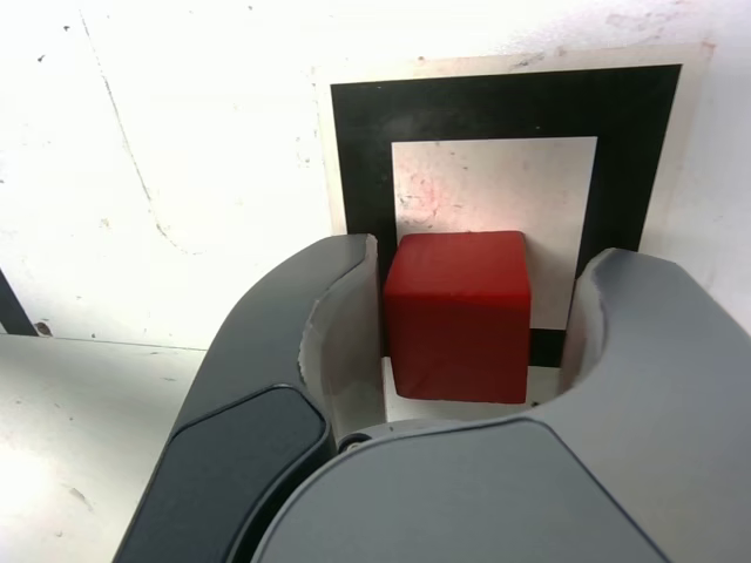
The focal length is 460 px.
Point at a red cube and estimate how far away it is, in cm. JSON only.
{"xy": [458, 298], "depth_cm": 12.3}
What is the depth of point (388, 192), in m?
0.155
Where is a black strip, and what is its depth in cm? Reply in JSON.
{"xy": [17, 327], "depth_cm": 23.1}
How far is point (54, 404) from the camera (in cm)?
26.0
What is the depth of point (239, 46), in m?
0.140
